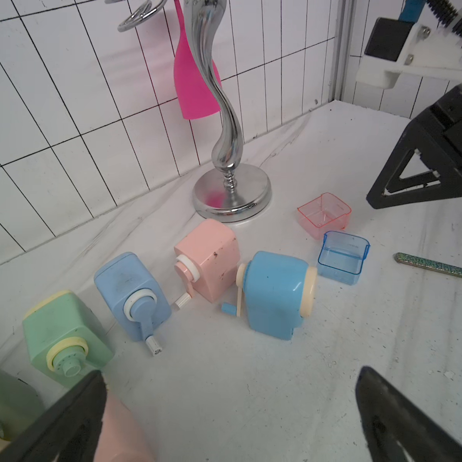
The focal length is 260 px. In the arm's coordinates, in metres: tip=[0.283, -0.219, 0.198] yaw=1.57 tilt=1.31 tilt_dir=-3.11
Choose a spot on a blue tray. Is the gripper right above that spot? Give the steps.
Blue tray: at (342, 256)
Going straight down, the gripper lands: below the picture
Error right in the picture ≈ 0.143 m
Error up in the picture ≈ 0.202 m
Picture right, in the arm's axes = (cos(yaw), sin(yaw)) = (cos(1.57), sin(1.57)) = (0.001, 1.000)
Picture up, in the arm's axes = (-sin(yaw), cos(yaw)) = (-1.000, 0.001)
Move = error right × picture right + error up × picture up = 0.143 × (0.001, 1.000) + 0.202 × (-1.000, 0.001) = (-0.202, 0.143) m
Goal = tip + move = (0.283, -0.219) + (-0.202, 0.143) = (0.081, -0.076) m
Length of the move = √((-0.202)² + 0.143²) = 0.247 m
Lined up (within 0.02 m)? 0.247 ≥ 0.02, so no
